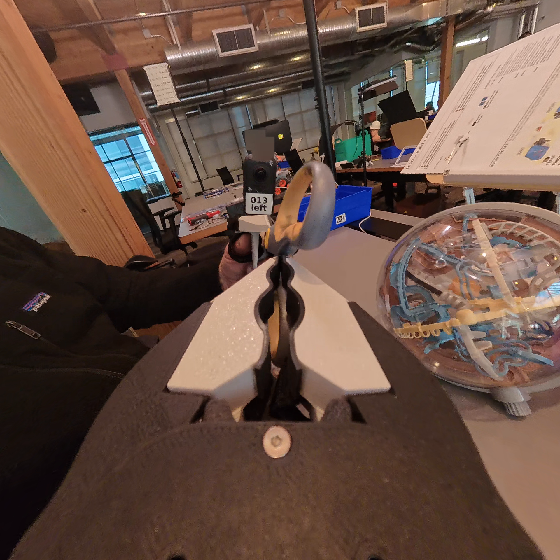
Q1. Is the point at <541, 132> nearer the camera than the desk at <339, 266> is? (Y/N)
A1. Y

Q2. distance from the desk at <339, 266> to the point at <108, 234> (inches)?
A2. ~29.6 inches

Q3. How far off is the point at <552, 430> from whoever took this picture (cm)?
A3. ~23.3 centimeters

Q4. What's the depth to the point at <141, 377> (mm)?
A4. ~66 millimeters

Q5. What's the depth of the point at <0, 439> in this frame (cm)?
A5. ~19.6 centimeters

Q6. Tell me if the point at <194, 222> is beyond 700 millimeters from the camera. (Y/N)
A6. Y

